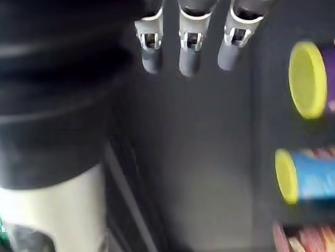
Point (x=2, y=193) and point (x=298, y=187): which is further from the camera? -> point (x=298, y=187)
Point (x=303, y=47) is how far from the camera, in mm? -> 192
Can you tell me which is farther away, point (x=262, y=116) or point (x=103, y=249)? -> point (x=262, y=116)
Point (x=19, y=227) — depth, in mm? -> 67
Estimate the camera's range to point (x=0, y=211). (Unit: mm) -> 67
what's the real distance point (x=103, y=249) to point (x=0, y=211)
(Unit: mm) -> 33
